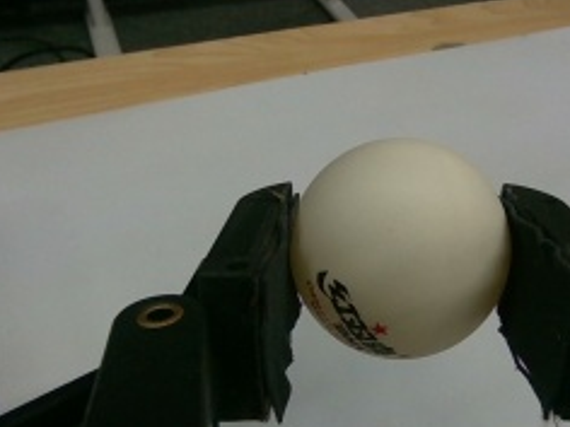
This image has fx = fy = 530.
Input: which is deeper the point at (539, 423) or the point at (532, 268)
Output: The point at (539, 423)
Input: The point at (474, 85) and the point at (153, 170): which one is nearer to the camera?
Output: The point at (153, 170)
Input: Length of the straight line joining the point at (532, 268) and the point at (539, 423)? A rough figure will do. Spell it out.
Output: Sixteen centimetres
